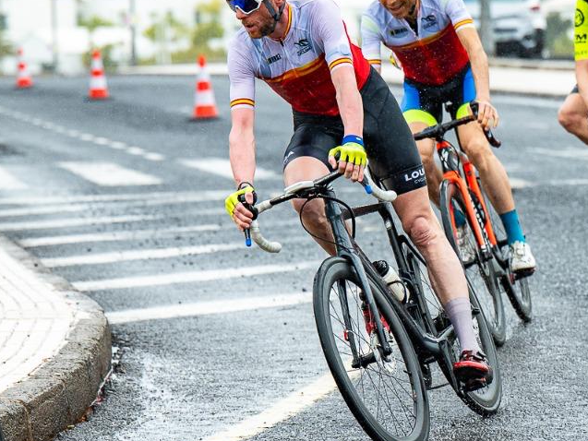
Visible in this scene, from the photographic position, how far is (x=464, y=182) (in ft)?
27.5

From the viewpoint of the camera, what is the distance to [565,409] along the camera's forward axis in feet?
22.7

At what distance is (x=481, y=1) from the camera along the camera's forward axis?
1425 inches

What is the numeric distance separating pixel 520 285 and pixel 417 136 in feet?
4.64

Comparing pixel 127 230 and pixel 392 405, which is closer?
pixel 392 405

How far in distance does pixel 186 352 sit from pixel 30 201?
24.9ft

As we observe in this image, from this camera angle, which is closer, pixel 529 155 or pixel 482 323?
pixel 482 323

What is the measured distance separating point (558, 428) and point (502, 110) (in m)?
19.3

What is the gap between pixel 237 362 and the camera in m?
8.24

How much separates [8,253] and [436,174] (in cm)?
406

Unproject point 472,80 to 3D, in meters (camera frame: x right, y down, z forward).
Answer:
(0.90, -0.70, 8.55)

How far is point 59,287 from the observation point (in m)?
9.82

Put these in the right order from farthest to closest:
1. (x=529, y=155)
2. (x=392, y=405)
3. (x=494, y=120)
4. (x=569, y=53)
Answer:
(x=569, y=53)
(x=529, y=155)
(x=494, y=120)
(x=392, y=405)

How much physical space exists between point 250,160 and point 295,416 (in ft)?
4.15

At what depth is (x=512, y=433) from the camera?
6570 millimetres

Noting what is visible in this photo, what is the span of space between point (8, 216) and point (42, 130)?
1107 cm

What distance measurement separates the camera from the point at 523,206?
13.7 m

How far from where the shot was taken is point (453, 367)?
6551 mm

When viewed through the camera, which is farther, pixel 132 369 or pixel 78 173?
pixel 78 173

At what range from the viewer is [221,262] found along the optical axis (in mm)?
11567

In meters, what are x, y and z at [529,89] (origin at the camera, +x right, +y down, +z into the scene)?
(4.04, -2.24, 29.15)

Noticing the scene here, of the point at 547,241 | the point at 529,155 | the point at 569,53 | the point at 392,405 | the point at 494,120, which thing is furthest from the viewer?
the point at 569,53

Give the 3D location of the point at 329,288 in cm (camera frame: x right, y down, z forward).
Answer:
(12, 24, 597)
